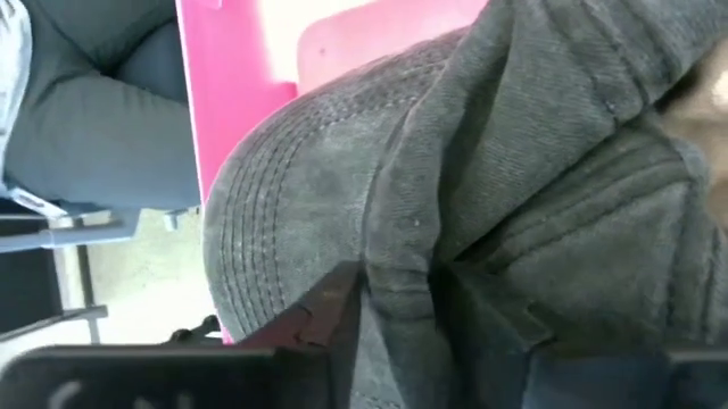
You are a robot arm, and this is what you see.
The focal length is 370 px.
fingertips → the hat at pixel (x=400, y=273) (cm)	2
